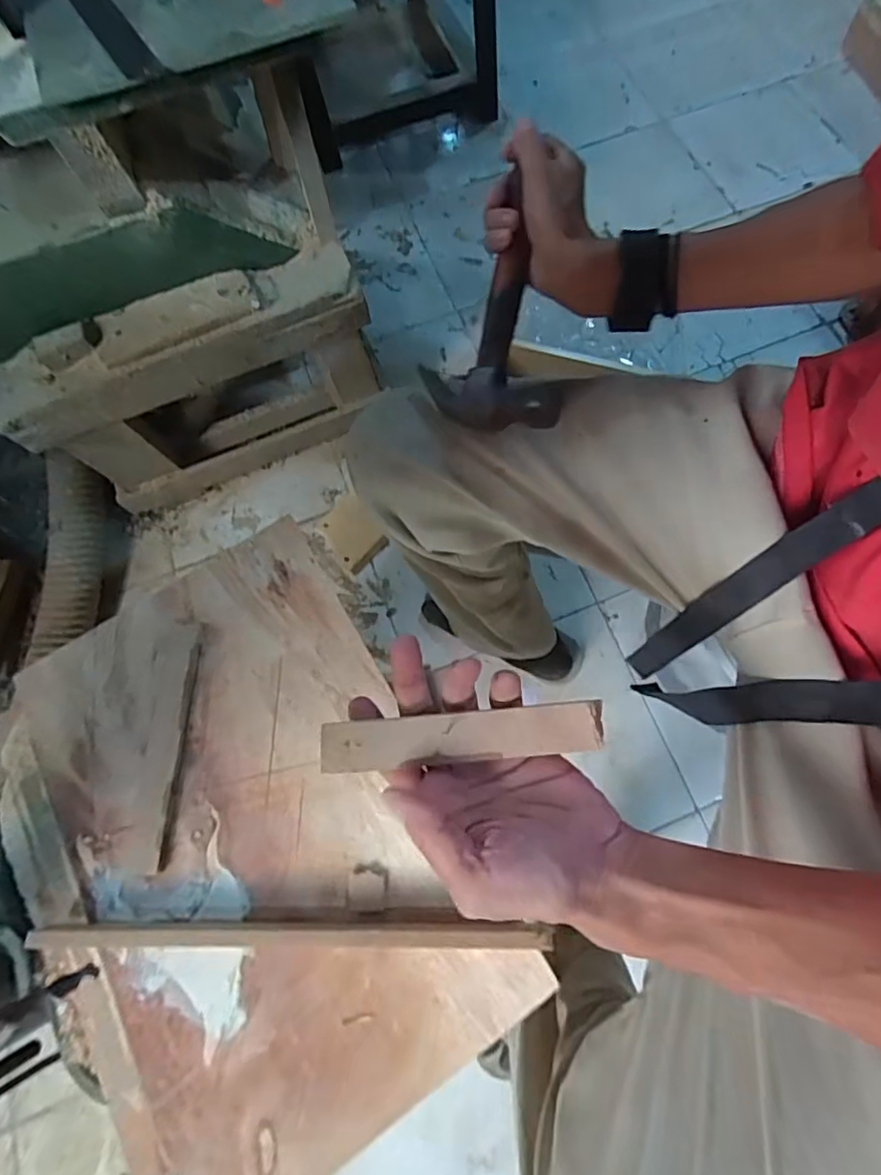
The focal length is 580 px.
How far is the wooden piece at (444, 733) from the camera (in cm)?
29.3
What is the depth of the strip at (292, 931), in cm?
36.8
